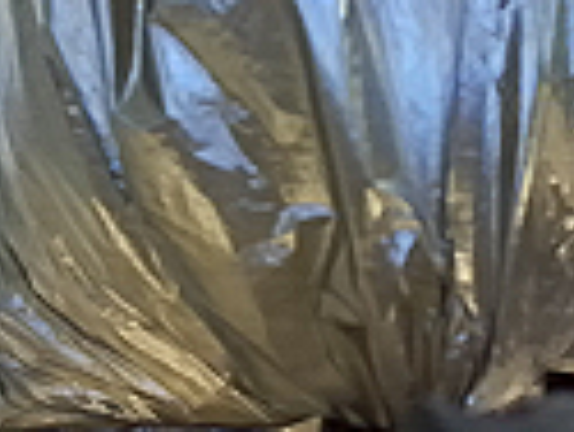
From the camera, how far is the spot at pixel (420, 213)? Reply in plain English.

It's roughly 12.1 cm from the lens.

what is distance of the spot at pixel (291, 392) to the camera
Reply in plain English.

Somewhere near 14.0 cm.

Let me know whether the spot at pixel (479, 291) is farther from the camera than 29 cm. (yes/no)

No.

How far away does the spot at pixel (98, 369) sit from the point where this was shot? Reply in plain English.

Approximately 15.3 cm.

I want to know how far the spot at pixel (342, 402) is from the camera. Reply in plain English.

Depth: 13.9 cm.

